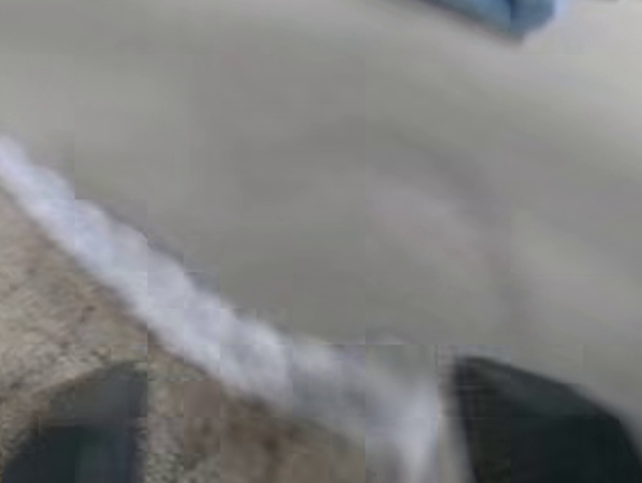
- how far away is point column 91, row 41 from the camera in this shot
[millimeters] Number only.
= 242
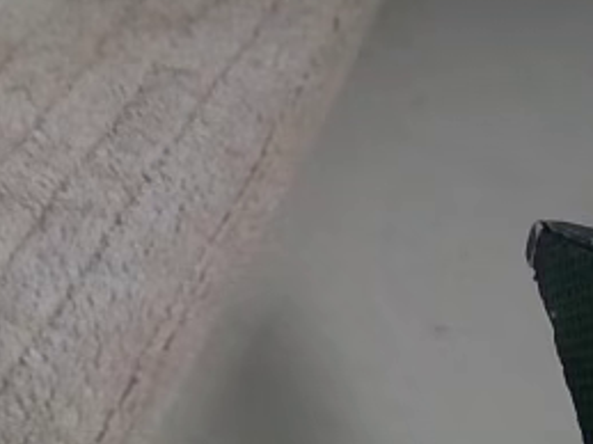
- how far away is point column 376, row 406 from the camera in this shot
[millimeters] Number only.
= 136
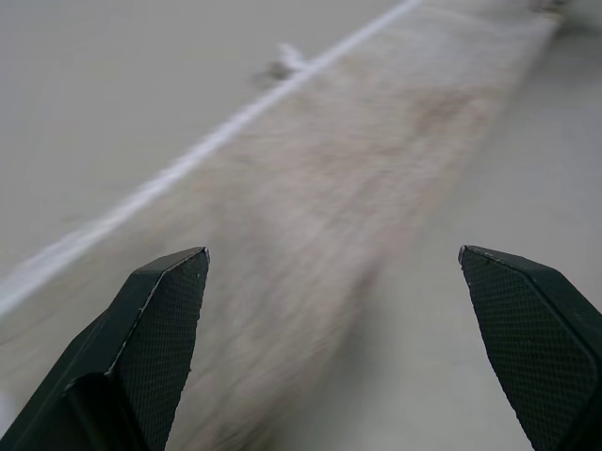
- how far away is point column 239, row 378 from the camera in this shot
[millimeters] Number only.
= 121
